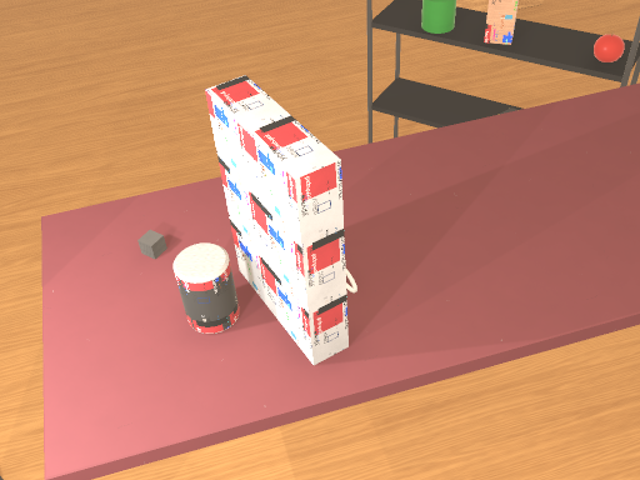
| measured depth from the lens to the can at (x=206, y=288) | 35.6 inches |
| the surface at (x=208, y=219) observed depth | 45.2 inches |
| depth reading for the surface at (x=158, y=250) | 42.6 inches |
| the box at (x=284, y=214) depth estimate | 30.7 inches |
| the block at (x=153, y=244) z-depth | 42.1 inches |
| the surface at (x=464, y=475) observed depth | 62.0 inches |
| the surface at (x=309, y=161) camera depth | 28.6 inches |
